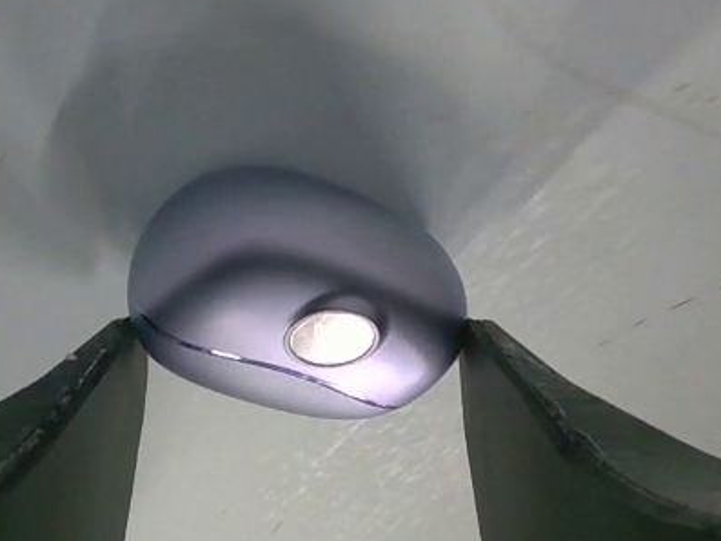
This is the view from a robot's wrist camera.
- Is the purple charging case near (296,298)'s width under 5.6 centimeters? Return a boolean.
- true
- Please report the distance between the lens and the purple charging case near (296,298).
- 135 millimeters
